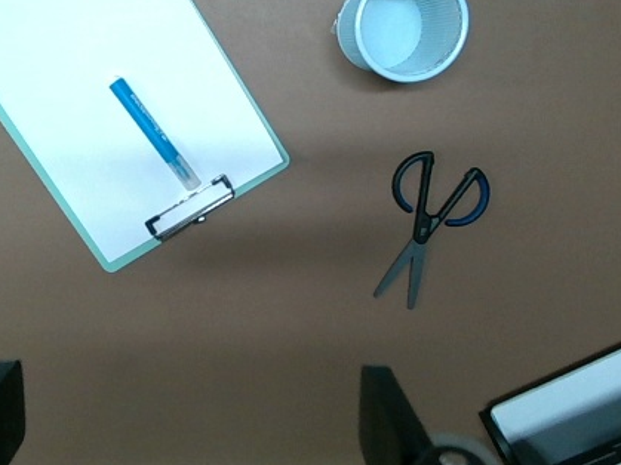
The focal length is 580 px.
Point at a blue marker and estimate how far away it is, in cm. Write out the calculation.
Location: (120, 88)
Edges: (115, 82), (195, 187)
Apparent size = sqrt((195 - 115)^2 + (187 - 82)^2) = 132 px
Physical size ≈ 12.8 cm
Distance from the camera = focal length * physical size / apparent size = 580 * 12.8 / 132 = 56.2 cm
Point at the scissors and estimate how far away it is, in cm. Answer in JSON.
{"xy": [427, 221], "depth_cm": 57.6}
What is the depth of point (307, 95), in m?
0.557
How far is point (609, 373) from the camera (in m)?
0.584
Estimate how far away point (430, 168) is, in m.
0.566
